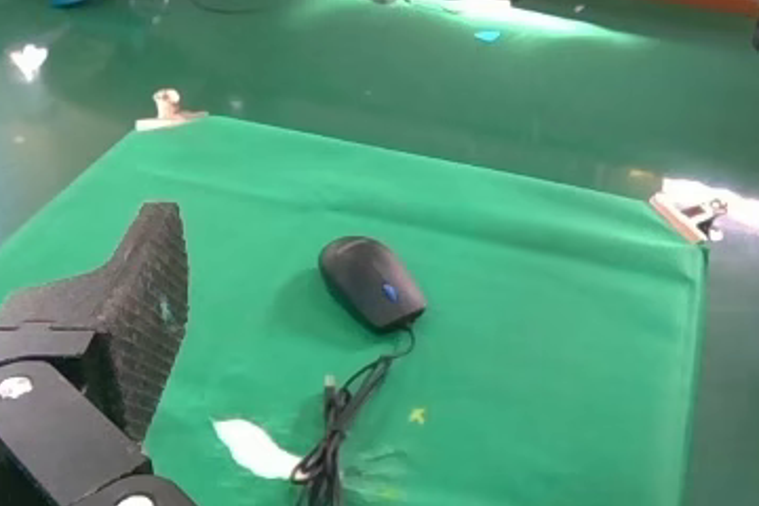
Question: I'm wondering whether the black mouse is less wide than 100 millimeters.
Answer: Yep

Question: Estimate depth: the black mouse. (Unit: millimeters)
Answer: I'd say 761 millimeters.

